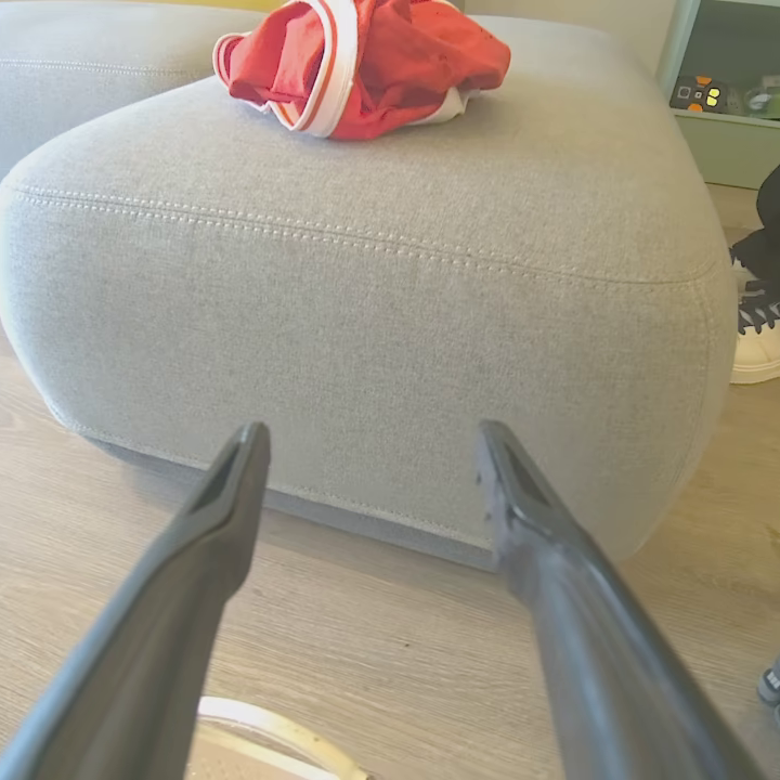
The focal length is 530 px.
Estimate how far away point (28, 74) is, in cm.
75.1
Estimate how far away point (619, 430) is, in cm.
31.6
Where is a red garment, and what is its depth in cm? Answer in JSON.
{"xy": [354, 66], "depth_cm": 33.5}
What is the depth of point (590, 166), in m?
0.348
